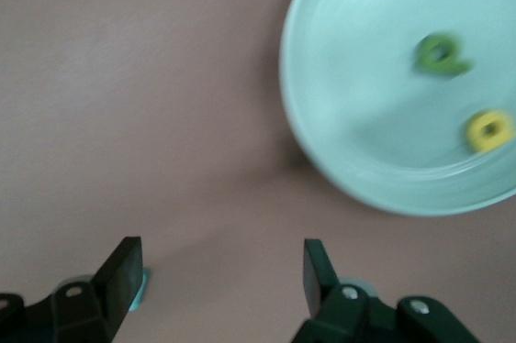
Should a rope on the yellow rounded letter at 487,130 be pulled leftwards to centre it in the frame?
Answer: Yes
Would the yellow rounded letter at 487,130 be on the right or left hand side of a person looking over the camera's shoulder?
Answer: Right
Is the gripper's left side, from the camera's view, the side facing the dark green rounded letter at 443,55?
Answer: No
